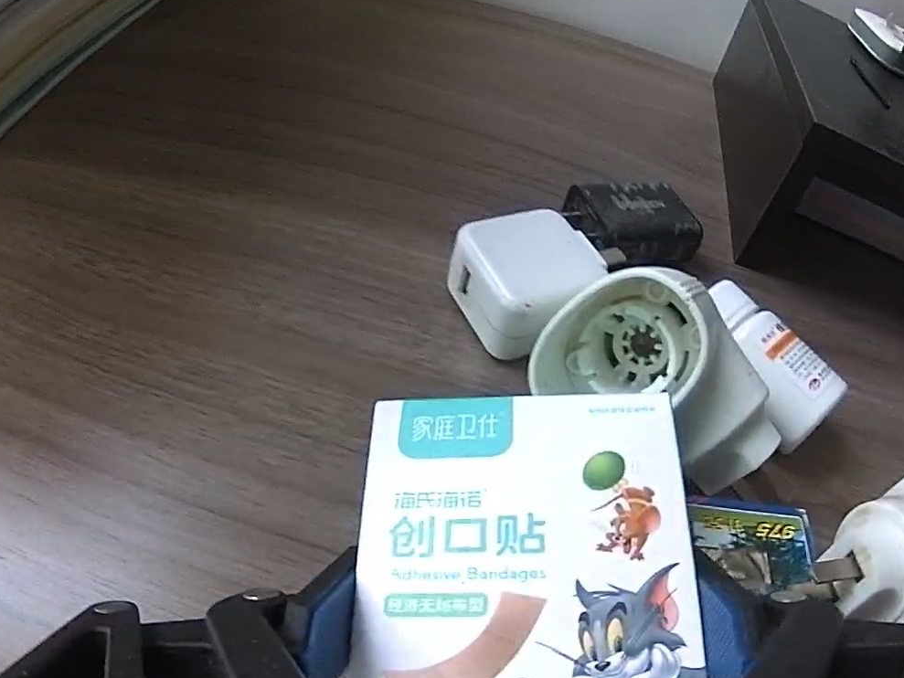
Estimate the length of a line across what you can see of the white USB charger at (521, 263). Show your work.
Physical span ≈ 4.7 cm
Endpoints: (466, 319), (565, 220)
Span in the image = sqrt((565 - 466)^2 + (319 - 220)^2) = 140 px
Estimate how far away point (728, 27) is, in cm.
38.3
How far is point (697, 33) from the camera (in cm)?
39.2
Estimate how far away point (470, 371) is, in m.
0.213
